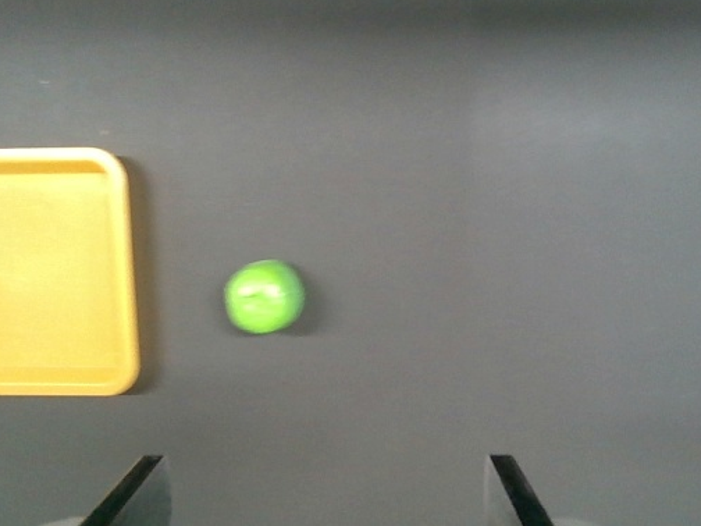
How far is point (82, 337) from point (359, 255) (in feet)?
1.06

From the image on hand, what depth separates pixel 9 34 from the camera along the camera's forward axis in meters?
0.58

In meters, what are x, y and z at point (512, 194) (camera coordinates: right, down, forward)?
(0.172, -0.073, 0.572)

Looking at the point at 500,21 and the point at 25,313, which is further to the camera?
the point at 25,313

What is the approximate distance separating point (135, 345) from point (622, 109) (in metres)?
0.57

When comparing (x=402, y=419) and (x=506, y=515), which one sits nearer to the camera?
(x=506, y=515)

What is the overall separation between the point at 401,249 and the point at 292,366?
0.18 metres

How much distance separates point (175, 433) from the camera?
0.61 meters

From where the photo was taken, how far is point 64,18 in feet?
1.88

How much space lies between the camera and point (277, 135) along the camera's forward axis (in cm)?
57.6

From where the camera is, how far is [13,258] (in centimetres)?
59.4

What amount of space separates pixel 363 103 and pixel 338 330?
0.798 feet

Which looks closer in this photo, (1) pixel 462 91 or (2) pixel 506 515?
(2) pixel 506 515

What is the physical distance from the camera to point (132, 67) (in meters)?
0.57

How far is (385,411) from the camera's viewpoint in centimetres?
59.8

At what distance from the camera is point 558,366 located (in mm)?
586

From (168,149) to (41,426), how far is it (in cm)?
35.3

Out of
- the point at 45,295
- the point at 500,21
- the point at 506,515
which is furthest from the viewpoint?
the point at 45,295

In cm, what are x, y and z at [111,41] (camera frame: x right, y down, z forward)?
(-25.1, -23.4, 57.4)

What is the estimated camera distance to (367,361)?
0.59 meters

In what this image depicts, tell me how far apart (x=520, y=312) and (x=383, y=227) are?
0.18m

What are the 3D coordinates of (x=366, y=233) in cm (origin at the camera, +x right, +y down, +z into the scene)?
(1.7, -3.2, 58.1)

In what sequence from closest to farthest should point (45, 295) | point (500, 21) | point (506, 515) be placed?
point (506, 515) → point (500, 21) → point (45, 295)
